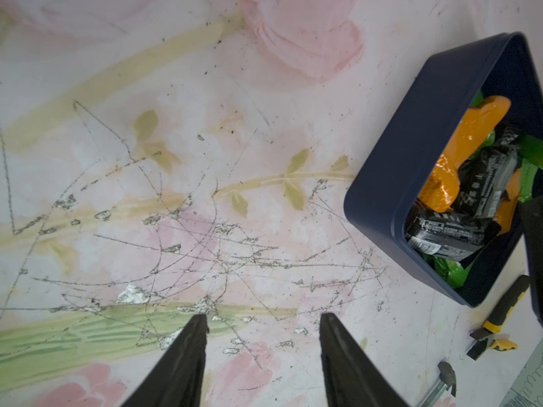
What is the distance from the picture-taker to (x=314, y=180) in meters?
0.203

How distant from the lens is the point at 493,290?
0.407 meters

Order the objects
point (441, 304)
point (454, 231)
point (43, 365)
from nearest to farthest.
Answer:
point (43, 365), point (454, 231), point (441, 304)

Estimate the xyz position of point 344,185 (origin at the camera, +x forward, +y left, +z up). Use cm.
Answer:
(21.8, -6.8, 1.6)

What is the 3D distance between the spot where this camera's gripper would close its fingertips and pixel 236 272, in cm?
9.8

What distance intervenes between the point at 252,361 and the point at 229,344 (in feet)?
0.109

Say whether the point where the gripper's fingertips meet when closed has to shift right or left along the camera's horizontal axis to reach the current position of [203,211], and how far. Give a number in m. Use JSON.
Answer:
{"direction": "left", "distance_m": 0.048}

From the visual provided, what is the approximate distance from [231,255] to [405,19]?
248 mm

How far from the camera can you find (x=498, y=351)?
477mm

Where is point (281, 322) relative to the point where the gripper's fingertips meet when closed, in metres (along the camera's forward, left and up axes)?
(0.126, -0.013, -0.059)

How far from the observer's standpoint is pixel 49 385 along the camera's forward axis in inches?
5.88

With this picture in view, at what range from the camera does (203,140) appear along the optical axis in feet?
0.514

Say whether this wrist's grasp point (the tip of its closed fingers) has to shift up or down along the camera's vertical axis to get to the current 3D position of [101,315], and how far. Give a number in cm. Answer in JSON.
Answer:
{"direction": "down", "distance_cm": 2.3}

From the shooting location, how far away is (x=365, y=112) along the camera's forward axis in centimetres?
21.0

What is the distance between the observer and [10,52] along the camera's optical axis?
10.9 centimetres

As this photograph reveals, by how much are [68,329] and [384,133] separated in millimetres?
289

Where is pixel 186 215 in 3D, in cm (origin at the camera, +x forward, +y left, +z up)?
(16.3, 6.2, -0.8)

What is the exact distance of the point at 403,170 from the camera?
18.5 centimetres

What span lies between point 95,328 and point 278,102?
0.199 m

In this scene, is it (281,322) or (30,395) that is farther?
(281,322)

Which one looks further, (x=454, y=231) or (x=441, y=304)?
(x=441, y=304)

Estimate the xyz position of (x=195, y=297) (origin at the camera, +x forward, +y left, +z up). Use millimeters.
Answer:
(180, 61, -69)

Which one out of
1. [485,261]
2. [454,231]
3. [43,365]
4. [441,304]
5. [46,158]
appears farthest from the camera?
[441,304]

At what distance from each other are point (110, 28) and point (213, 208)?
11.6cm

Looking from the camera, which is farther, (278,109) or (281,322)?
(281,322)

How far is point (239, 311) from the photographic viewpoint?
0.200m

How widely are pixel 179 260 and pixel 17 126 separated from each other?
0.116 metres
